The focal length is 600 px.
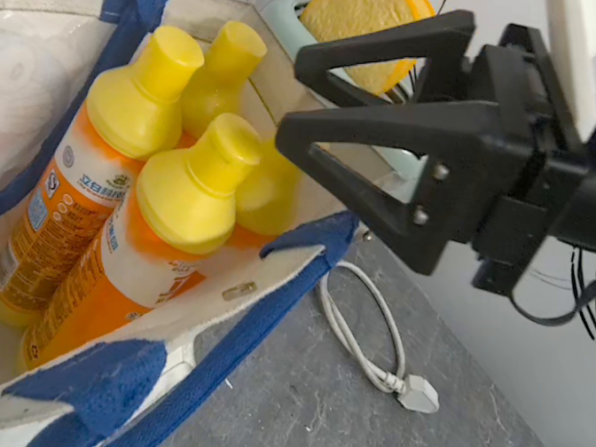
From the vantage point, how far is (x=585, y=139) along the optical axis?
229 millimetres

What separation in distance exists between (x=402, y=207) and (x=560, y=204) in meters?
0.055

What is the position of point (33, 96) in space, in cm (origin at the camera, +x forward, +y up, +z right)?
(31.5, 6.8, -15.3)

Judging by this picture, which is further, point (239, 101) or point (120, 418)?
point (239, 101)

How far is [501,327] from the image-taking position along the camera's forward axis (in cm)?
81.4

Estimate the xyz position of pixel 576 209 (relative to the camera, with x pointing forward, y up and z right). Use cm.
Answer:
(24.6, 0.7, 9.9)

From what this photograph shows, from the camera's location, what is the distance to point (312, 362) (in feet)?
1.922

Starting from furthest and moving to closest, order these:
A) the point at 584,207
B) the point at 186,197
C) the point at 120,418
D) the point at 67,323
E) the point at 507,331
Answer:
the point at 507,331 → the point at 67,323 → the point at 186,197 → the point at 584,207 → the point at 120,418

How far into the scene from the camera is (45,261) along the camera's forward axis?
0.349 metres

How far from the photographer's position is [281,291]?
296 millimetres

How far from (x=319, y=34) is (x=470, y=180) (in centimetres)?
41.3

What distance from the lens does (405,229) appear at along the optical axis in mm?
248

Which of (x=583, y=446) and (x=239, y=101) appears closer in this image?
(x=239, y=101)

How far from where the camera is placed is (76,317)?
32.9 centimetres

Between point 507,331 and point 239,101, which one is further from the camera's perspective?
point 507,331

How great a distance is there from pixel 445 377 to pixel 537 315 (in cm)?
15.1

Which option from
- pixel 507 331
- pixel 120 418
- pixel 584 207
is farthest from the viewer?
pixel 507 331

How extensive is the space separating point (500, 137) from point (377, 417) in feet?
1.433

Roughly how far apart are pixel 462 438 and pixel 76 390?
580 millimetres

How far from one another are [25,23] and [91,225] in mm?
112

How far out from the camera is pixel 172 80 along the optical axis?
28.1cm

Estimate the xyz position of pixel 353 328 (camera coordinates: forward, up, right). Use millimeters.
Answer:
(650, -98, 49)

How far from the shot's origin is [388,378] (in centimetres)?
62.4
